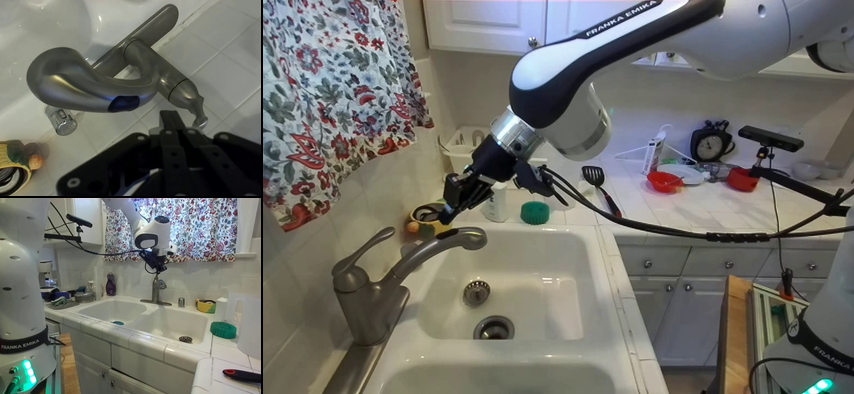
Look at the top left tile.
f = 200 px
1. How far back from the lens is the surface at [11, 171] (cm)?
About 40.0 cm
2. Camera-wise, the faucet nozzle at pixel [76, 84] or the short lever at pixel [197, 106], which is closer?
The faucet nozzle
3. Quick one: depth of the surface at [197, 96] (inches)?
About 12.6 in
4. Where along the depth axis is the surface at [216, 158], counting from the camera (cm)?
About 9.3 cm
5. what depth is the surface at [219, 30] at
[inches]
About 17.6 in
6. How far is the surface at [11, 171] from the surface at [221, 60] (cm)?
About 48.2 cm
